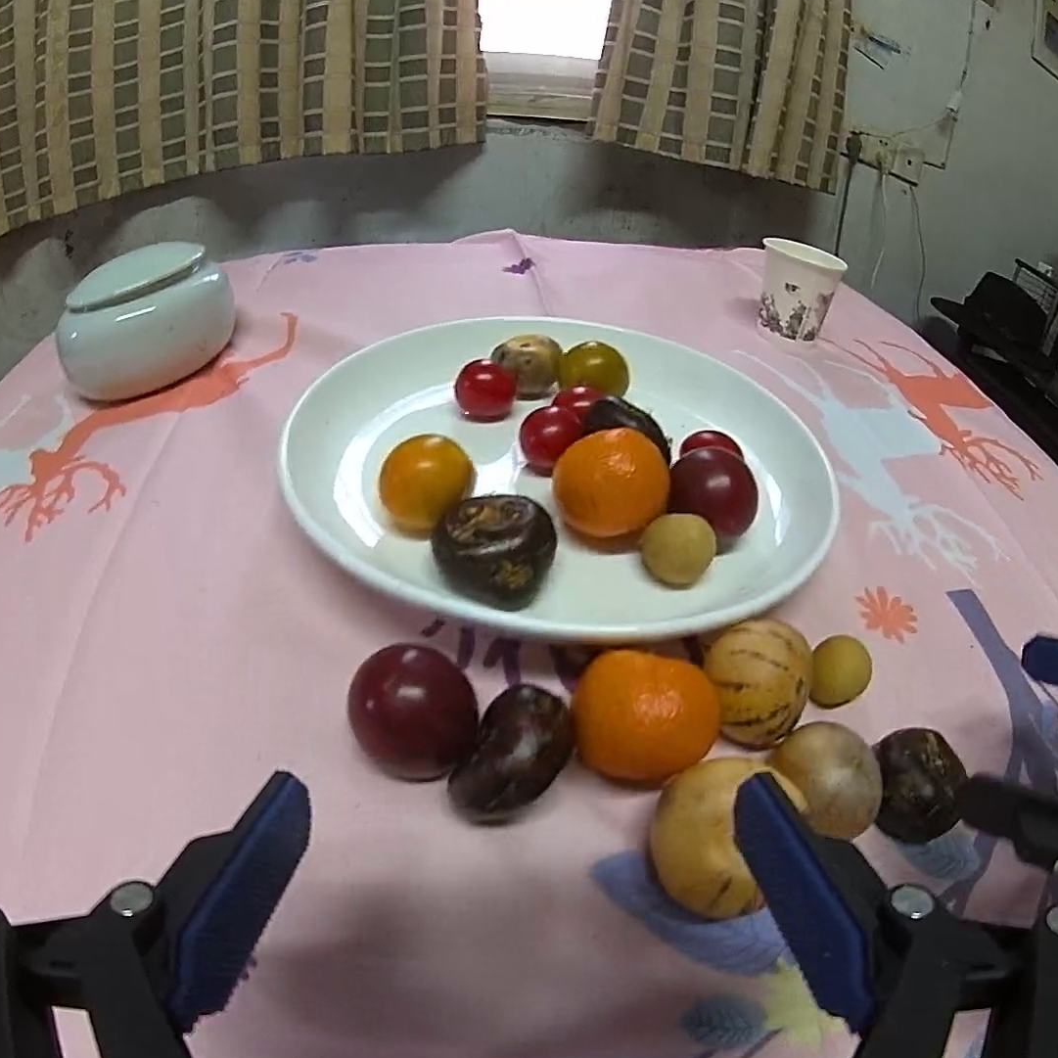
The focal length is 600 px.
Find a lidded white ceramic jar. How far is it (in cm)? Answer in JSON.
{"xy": [146, 318], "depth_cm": 29.6}
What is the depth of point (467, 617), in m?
0.18
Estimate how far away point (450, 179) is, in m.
0.82
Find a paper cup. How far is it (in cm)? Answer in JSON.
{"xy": [803, 289], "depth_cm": 38.6}
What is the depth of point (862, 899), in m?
0.07
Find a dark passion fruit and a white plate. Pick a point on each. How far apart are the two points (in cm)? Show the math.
Dark passion fruit: at (492, 551), depth ≈ 20.3 cm
White plate: at (345, 501), depth ≈ 25.1 cm
Offset in the image plane ≈ 7.2 cm
Depth offset = 25.1 - 20.3 = 4.8 cm
Distance = √(offset in the image plane² + depth offset²) = √(7.2² + 4.8²) = 8.7 cm
